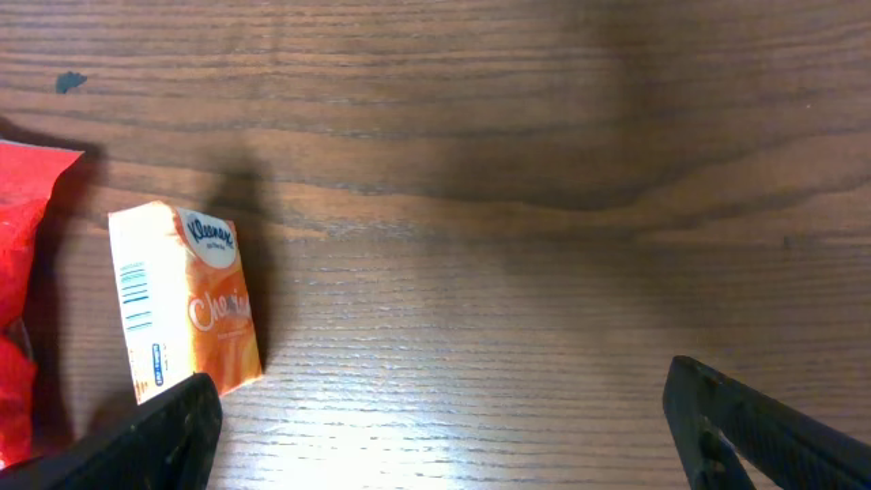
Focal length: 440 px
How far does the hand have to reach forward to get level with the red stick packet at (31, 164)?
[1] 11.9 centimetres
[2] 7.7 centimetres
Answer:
1
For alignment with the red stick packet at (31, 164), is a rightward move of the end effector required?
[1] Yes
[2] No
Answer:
2
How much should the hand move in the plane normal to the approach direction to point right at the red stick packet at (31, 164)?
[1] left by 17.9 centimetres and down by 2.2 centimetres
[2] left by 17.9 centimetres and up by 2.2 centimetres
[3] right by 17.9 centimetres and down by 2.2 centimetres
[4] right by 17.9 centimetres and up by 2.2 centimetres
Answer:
2
